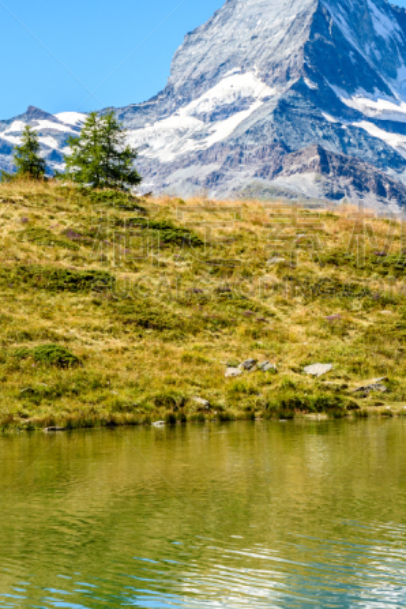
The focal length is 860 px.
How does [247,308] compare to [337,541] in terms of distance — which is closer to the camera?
[337,541]

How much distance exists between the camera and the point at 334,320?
4603 cm

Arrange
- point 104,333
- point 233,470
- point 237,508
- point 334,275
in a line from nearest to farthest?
point 237,508, point 233,470, point 104,333, point 334,275

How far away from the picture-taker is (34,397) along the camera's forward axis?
34.6m

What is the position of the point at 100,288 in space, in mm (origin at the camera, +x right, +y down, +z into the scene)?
(-5546, -905, 47003)

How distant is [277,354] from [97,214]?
847 inches

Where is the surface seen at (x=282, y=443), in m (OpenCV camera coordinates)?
(2.52, 4.36, 27.32)

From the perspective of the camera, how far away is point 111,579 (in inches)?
509

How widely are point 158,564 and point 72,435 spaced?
1788 cm

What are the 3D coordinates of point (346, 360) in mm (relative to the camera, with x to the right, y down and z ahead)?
(6922, 2684, 41350)

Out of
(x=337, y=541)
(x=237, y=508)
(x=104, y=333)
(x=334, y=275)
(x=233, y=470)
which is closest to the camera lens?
(x=337, y=541)

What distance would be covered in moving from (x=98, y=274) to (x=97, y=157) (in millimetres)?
22999

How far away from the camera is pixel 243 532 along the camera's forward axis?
15571 mm

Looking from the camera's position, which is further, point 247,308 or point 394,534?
point 247,308

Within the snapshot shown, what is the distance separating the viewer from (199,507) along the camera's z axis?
1763cm

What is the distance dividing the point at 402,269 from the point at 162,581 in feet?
143

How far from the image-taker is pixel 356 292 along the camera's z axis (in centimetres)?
5016

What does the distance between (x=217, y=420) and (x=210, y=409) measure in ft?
3.35

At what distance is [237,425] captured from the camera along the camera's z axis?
3281 cm

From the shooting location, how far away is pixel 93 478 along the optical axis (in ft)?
70.1

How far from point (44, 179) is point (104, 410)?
3602cm

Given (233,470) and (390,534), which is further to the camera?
(233,470)

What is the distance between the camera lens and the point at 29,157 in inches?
2948
